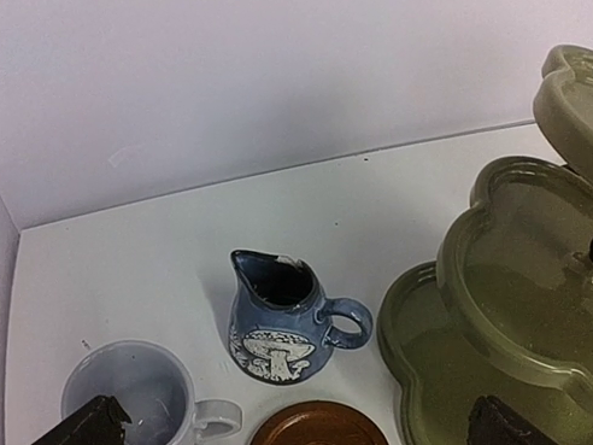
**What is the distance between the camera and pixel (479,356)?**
Around 34.5 centimeters

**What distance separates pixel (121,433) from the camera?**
Around 9.5 centimeters

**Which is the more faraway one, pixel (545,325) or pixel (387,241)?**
Pixel (387,241)

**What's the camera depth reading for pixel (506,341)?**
Around 19.7 centimeters

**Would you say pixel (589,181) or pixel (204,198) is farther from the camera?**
Pixel (204,198)

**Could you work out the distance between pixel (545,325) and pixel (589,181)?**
Around 11.3 centimeters

